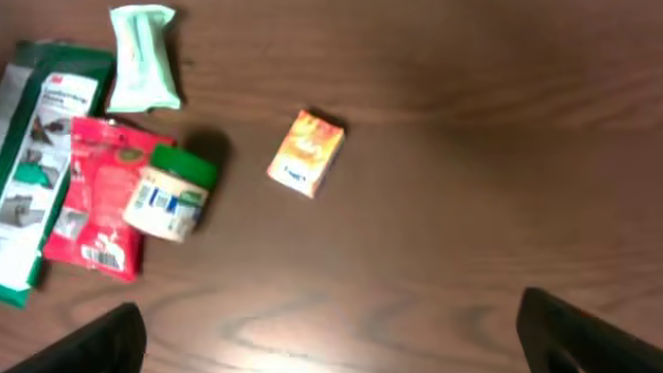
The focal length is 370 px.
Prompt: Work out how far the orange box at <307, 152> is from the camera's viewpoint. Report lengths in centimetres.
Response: I'd estimate 37 centimetres.

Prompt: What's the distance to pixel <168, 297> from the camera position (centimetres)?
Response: The depth is 39 centimetres.

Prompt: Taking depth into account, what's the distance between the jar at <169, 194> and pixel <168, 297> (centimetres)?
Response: Just about 12 centimetres.

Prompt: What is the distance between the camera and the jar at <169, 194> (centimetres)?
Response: Close to 34 centimetres.

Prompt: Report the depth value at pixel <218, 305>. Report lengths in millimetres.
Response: Maybe 379 millimetres.

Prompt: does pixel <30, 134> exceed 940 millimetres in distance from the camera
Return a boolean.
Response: False

